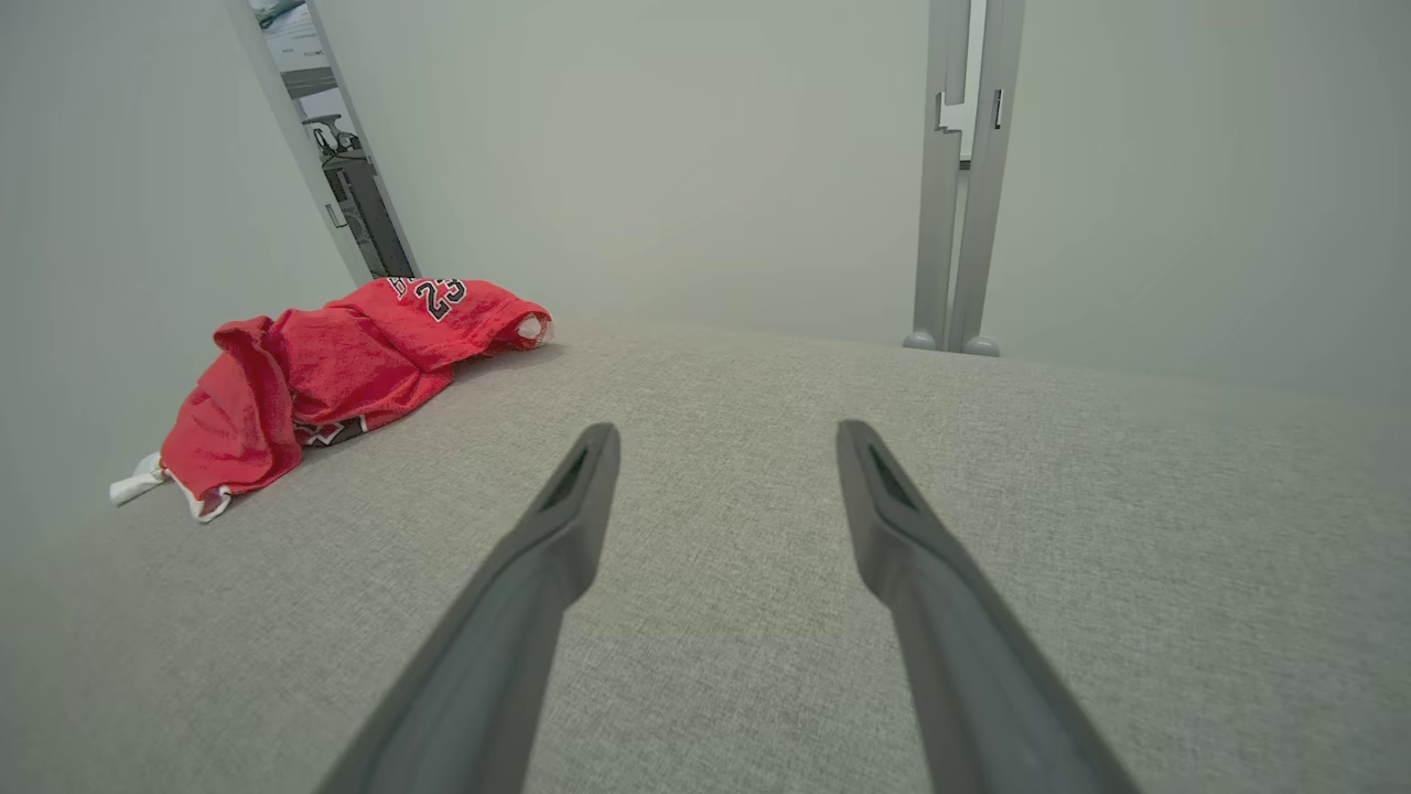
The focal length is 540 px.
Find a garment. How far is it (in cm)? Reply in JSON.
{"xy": [320, 376], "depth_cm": 34.7}
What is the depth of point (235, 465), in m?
0.349
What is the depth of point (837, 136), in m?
0.591
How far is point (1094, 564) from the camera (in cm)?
20.1
